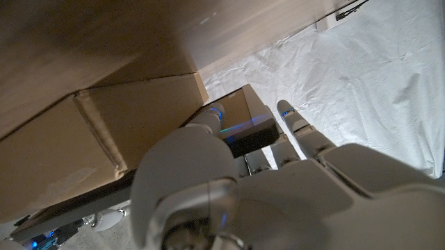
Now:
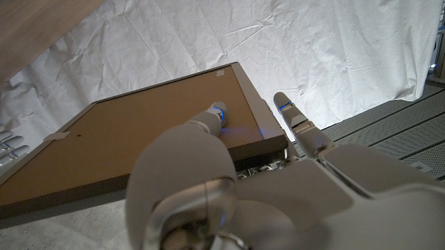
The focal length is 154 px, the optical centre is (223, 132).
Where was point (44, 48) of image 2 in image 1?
hidden
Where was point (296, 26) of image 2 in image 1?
[325, 112]
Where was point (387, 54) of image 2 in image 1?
[404, 138]
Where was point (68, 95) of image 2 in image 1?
hidden
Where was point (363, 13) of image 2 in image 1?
[380, 108]
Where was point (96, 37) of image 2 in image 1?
hidden
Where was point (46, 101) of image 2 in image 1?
hidden
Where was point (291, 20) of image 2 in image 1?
[322, 108]
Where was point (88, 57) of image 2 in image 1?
hidden
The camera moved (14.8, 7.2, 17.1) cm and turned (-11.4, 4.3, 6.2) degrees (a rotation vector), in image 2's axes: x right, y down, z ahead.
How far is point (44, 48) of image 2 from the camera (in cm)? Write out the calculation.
In image 1: hidden, so can't triangulate
Depth ≈ 54.0 cm
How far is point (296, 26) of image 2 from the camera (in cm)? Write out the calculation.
In image 1: (325, 112)
Lens distortion: small, but non-square pixels can throw off triangulation
Depth ≈ 56.2 cm
